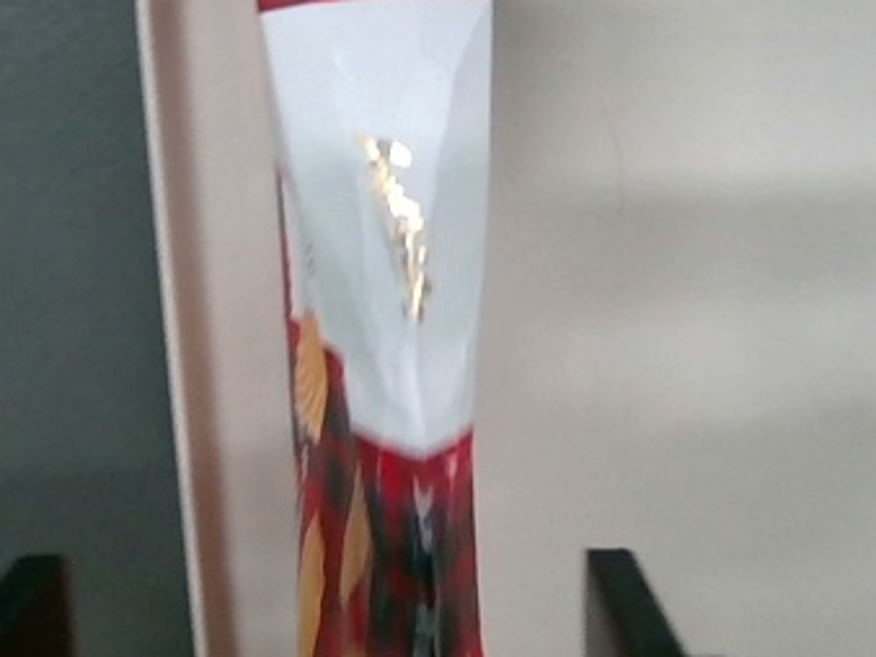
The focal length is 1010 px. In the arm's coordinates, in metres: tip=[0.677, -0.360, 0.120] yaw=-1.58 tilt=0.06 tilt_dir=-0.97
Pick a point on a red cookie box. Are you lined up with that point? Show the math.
Red cookie box: at (370, 190)
Going straight down, the gripper lands at: (320, 513)
Offset right in the picture ≈ 0.008 m
Offset up in the picture ≈ 0.063 m
Picture right, in the arm's axes = (cos(yaw), sin(yaw)) = (cos(-1.58), sin(-1.58)) = (-0.009, -1.000)
Picture up, in the arm's axes = (-sin(yaw), cos(yaw)) = (1.000, -0.009)
Move = offset right × picture right + offset up × picture up = 0.008 × (-0.009, -1.000) + 0.063 × (1.000, -0.009) = (0.063, -0.009) m
Target = tip + move = (0.677, -0.360) + (0.063, -0.009) = (0.740, -0.369) m
Length of the move = √(0.063² + (-0.009)²) = 0.064 m
Lined up (within 0.02 m)? 0.064 ≥ 0.02, so no
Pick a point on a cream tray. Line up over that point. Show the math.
Cream tray: at (848, 265)
Going straight down, the gripper lands at: (320, 513)
Offset right in the picture ≈ 0.143 m
Offset up in the picture ≈ 0.033 m
Picture right, in the arm's axes = (cos(yaw), sin(yaw)) = (cos(-1.58), sin(-1.58)) = (-0.009, -1.000)
Picture up, in the arm's axes = (-sin(yaw), cos(yaw)) = (1.000, -0.009)
Move = offset right × picture right + offset up × picture up = 0.143 × (-0.009, -1.000) + 0.033 × (1.000, -0.009) = (0.032, -0.143) m
Target = tip + move = (0.677, -0.360) + (0.032, -0.143) = (0.709, -0.503) m
Length of the move = √(0.032² + (-0.143)²) = 0.147 m
Lined up to begin with (within 0.02 m)? 0.147 ≥ 0.02, so no
